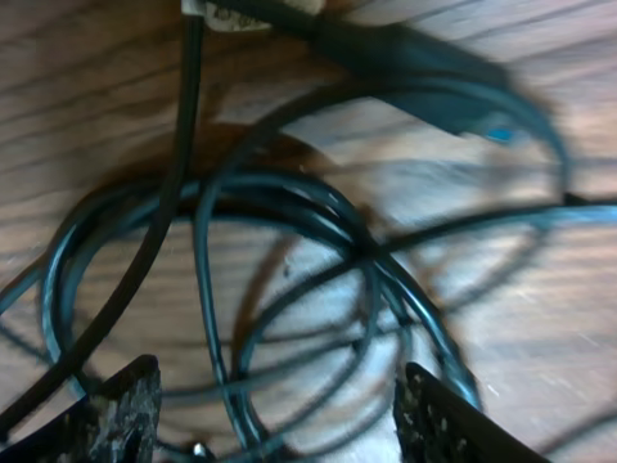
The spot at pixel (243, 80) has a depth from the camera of 8.5 centimeters.
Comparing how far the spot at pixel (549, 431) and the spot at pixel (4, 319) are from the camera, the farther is the spot at pixel (549, 431).
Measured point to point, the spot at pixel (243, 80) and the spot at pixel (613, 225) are 9.7 centimeters apart.
